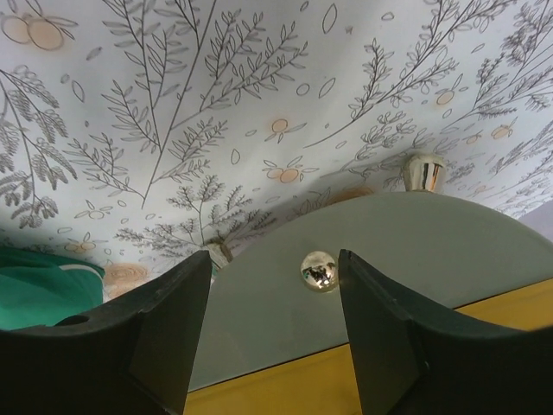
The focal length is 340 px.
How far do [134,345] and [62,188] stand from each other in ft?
0.436

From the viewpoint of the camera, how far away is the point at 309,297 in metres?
0.179

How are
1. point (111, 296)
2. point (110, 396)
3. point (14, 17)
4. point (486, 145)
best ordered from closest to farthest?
point (110, 396) → point (14, 17) → point (486, 145) → point (111, 296)

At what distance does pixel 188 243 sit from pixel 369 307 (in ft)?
0.573

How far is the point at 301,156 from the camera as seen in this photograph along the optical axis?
0.625 ft

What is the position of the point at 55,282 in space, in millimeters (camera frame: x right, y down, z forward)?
(-130, 42, 197)

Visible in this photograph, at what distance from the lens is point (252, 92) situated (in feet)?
0.481

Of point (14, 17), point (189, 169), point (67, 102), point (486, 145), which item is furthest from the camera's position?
point (486, 145)

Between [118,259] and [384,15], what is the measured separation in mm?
220

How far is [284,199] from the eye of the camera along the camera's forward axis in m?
0.225

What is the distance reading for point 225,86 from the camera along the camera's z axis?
5.57 inches

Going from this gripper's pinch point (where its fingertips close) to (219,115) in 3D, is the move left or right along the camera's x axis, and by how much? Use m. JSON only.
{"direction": "left", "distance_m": 0.025}

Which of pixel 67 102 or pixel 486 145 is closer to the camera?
pixel 67 102

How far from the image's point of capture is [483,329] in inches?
2.36

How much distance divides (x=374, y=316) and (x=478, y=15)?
0.134m

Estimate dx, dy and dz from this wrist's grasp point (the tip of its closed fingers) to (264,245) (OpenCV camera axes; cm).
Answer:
(-0.6, 0.1, 5.1)

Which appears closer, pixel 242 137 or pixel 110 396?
pixel 110 396

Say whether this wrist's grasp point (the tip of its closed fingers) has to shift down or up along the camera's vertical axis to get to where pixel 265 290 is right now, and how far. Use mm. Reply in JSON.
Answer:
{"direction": "down", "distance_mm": 25}

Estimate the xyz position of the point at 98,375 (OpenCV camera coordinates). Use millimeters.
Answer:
(-30, 28, 57)

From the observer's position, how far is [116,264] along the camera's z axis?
246 millimetres

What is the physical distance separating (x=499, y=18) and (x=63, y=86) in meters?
0.179

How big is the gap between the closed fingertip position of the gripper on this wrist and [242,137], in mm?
61

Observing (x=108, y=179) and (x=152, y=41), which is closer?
(x=152, y=41)

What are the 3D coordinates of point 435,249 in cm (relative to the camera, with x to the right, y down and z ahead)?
(7.9, 1.9, 16.8)

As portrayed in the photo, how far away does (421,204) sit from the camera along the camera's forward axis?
0.594 ft

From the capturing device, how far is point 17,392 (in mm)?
43

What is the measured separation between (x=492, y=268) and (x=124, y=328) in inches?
6.20
